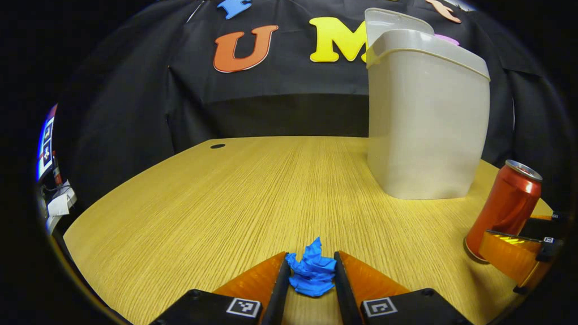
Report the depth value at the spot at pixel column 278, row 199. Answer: roughly 24.4 centimeters
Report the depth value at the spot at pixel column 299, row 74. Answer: roughly 60.1 centimeters
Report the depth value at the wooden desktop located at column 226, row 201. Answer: roughly 24.4 centimeters
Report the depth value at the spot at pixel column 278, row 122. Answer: roughly 66.6 centimeters
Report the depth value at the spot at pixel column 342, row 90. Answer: roughly 58.1 centimeters
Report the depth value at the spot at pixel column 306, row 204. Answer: roughly 22.9 centimeters
